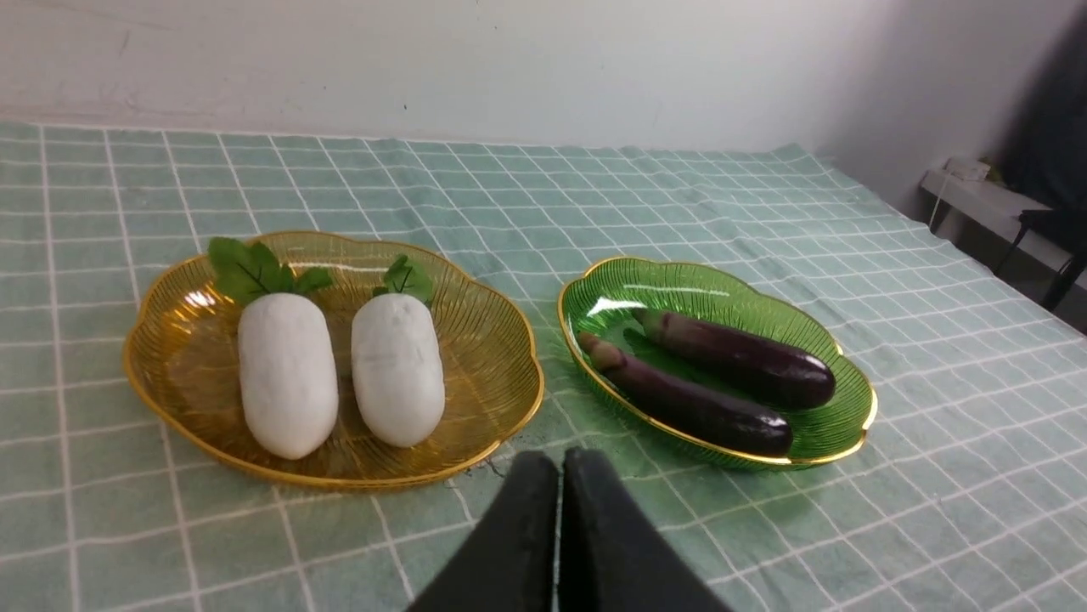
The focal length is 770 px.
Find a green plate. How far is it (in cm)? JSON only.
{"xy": [624, 283], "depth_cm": 67.3}
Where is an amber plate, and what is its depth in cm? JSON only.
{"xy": [179, 342], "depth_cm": 48.9}
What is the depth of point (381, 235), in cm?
70.3
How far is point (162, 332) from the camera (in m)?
0.478
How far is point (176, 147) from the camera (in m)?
0.724
